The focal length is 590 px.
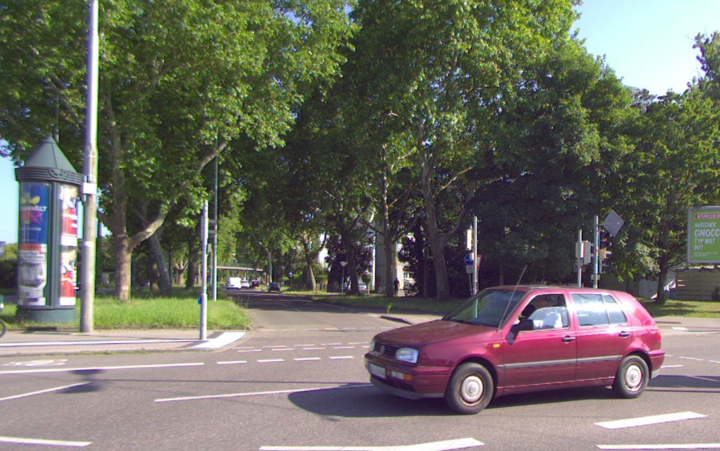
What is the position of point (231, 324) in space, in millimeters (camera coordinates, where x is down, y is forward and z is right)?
(2972, 18520, -3932)

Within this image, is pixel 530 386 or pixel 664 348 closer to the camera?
pixel 530 386

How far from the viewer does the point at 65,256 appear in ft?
60.2

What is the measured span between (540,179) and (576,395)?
25912 millimetres

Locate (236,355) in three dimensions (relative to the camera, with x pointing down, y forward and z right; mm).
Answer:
(2298, 10867, -2239)

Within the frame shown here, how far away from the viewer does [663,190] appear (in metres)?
32.1

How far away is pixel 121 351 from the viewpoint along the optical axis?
38.2 ft

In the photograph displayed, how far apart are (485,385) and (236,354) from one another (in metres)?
5.93

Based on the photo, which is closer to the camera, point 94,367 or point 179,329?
point 94,367

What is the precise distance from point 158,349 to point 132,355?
0.99 metres

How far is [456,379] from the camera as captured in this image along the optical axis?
7.01 m

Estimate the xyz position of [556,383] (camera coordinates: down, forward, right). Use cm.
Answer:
(184, 681, 239)

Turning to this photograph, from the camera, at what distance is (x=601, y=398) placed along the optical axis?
22.3 feet

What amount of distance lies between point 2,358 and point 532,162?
87.4ft

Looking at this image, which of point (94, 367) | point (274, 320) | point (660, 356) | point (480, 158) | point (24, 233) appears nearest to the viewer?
point (660, 356)

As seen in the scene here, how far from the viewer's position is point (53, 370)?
930 cm

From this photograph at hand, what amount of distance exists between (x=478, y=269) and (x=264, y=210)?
1401 inches

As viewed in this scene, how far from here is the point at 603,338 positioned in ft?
22.9

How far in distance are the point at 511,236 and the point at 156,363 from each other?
2351cm

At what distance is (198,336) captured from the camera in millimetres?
14803

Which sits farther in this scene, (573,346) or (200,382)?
(200,382)

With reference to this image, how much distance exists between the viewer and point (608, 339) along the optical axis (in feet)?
23.0

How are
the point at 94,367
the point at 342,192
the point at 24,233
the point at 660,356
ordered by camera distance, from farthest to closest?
the point at 342,192
the point at 24,233
the point at 94,367
the point at 660,356
